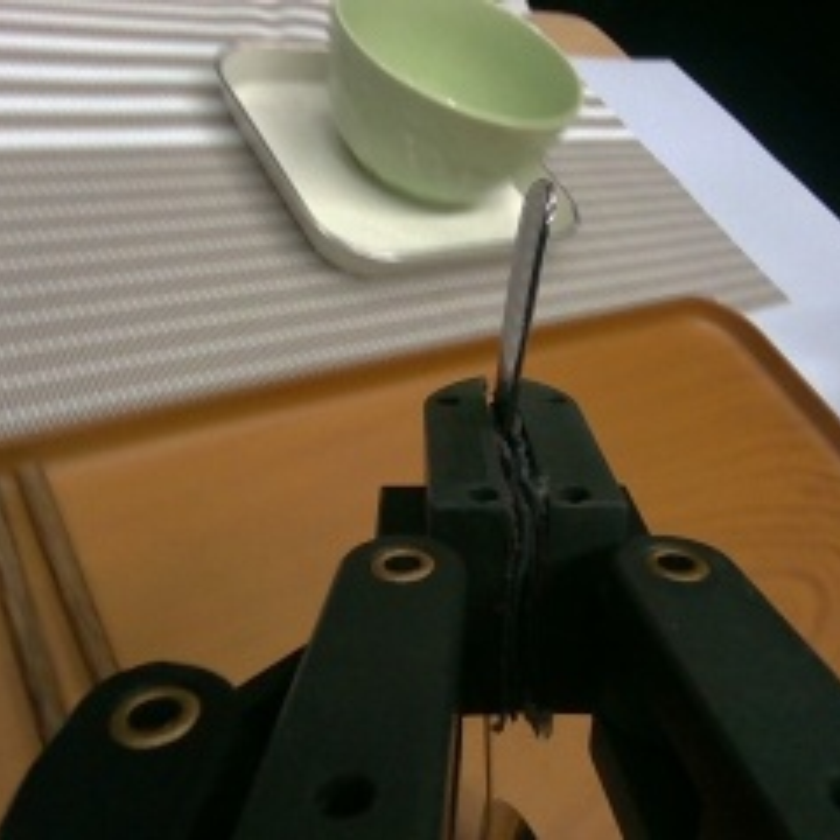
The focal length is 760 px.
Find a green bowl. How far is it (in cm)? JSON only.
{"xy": [477, 120], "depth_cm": 30.4}
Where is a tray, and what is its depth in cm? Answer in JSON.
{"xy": [215, 491], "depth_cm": 23.6}
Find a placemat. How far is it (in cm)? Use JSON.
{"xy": [61, 271], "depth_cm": 26.9}
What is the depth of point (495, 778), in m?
0.214
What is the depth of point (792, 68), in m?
1.062
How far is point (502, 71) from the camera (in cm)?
38.6
